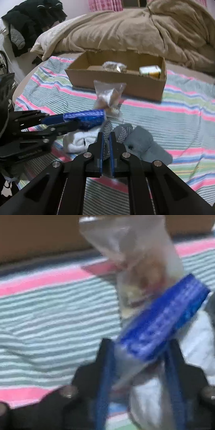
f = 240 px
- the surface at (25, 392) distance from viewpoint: 13.8 centimeters.
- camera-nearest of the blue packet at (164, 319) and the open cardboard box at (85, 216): The blue packet.
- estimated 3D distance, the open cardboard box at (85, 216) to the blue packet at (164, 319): 10.6 centimeters.
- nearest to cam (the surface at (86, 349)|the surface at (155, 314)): The surface at (155, 314).
